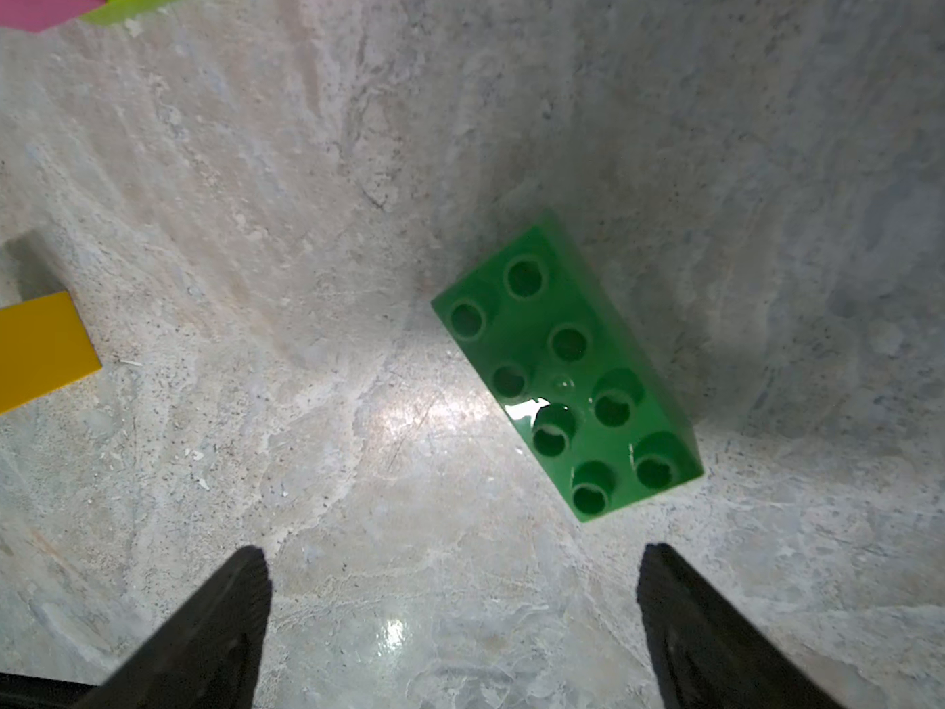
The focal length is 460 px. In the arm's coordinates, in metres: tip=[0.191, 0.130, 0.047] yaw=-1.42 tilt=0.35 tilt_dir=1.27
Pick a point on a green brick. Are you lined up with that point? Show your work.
Green brick: at (532, 320)
Spot straight below the gripper: (498, 443)
Offset right in the picture ≈ 0.010 m
Offset up in the picture ≈ 0.045 m
Picture right, in the arm's axes = (cos(yaw), sin(yaw)) = (cos(-1.42), sin(-1.42)) = (0.150, -0.989)
Picture up, in the arm's axes = (-sin(yaw), cos(yaw)) = (0.989, 0.150)
Move = offset right * picture right + offset up * picture up = 0.010 * (0.150, -0.989) + 0.045 * (0.989, 0.150) = (0.046, -0.003) m
New position = tip + move = (0.191, 0.130) + (0.046, -0.003) = (0.237, 0.127) m
Distance to move = sqrt(0.046^2 + (-0.003)^2) = 0.046 m
Lined up (within 0.02 m)? 0.046 >= 0.02, so no
